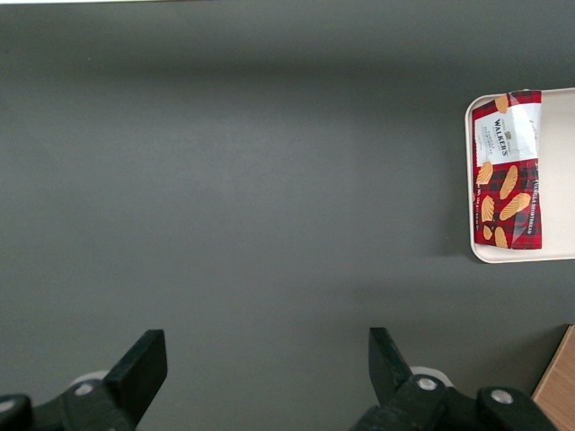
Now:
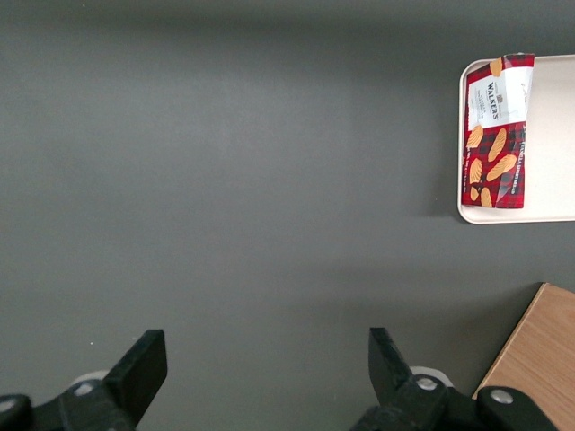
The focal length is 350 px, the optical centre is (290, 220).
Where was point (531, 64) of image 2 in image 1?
[538, 100]
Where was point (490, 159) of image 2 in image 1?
[502, 197]
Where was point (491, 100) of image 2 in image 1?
[499, 136]
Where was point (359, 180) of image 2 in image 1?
[366, 221]
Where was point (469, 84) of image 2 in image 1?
[475, 120]
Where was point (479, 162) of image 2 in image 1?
[490, 200]
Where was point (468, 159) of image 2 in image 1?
[479, 196]
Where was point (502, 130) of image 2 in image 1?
[513, 167]
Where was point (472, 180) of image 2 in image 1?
[484, 219]
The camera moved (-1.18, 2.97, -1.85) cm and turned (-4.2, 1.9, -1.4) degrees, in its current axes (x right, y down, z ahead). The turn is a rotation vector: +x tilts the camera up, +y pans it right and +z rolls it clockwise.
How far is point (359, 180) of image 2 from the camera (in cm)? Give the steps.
Same point in image 1: (366, 221)
Lens distortion: small
With the camera's turn undone = (366, 221) rotated by (4.2, -1.9, 1.4) degrees = (354, 197)
Parallax in y = 197 - 180 = 17 px
Pixels from centre = 197 - 220 = -23 px
Depth = (focal length * move down - pixels from centre * move ahead) / parallax = (350 * 2.97 - (-23) * (-1.85)) / 17 = (1039.5 - 42.55) / 17 = 996.95 / 17 = 58.6 cm
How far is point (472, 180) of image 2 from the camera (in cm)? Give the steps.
Same point in image 1: (484, 219)
Lens distortion: small
With the camera's turn undone = (484, 219) rotated by (4.2, -1.9, 1.4) degrees = (470, 198)
Parallax in y = 198 - 180 = 18 px
Pixels from centre = 198 - 220 = -22 px
Depth = (focal length * move down - pixels from centre * move ahead) / parallax = (350 * 2.97 - (-22) * (-1.85)) / 18 = (1039.5 - 40.7) / 18 = 998.8 / 18 = 55.5 cm
